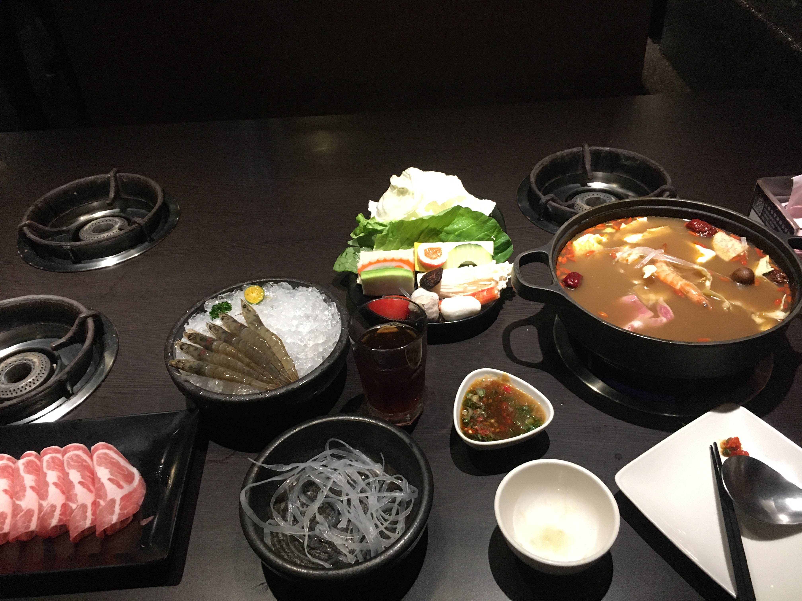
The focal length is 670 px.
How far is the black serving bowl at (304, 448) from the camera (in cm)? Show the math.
Edges: (241, 499), (432, 499)
Physical size ≈ 16.9 cm
Apparent size = 432 − 241 = 191 px
Distance from the camera = focal length × physical size ÷ apparent size = 670 × 16.9 ÷ 191 = 59.3 cm
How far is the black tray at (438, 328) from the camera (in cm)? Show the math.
Edges: (346, 298), (505, 227)
Physical size ≈ 21.8 cm
Apparent size = √((505 − 346)² + (298 − 227)²) = 174 px
Distance from the camera = focal length × physical size ÷ apparent size = 670 × 21.8 ÷ 174 = 83.9 cm
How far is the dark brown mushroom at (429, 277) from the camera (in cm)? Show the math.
Edges: (420, 287), (443, 268)
Physical size ≈ 3.4 cm
Apparent size = √((443 − 420)² + (287 − 268)²) = 30 px
Distance from the camera = focal length × physical size ÷ apparent size = 670 × 3.4 ÷ 30 = 75.9 cm
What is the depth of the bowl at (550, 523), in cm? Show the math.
Edges: (495, 516), (620, 517)
Physical size ≈ 10.5 cm
Apparent size = √((620 − 495)² + (517 − 516)²) = 125 px
Distance from the camera = focal length × physical size ÷ apparent size = 670 × 10.5 ÷ 125 = 56.3 cm
